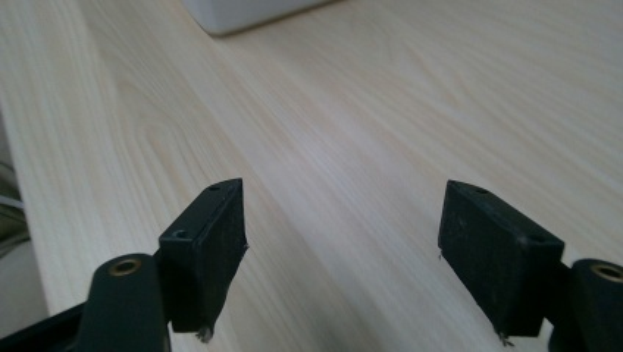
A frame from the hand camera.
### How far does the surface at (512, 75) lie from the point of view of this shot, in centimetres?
Around 22 centimetres

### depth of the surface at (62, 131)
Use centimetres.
Around 19 centimetres

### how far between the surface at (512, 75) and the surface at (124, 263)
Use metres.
Around 0.25 metres

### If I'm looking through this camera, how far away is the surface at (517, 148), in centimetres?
Around 19 centimetres

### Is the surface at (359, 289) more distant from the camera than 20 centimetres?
No

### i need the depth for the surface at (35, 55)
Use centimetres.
Around 23 centimetres

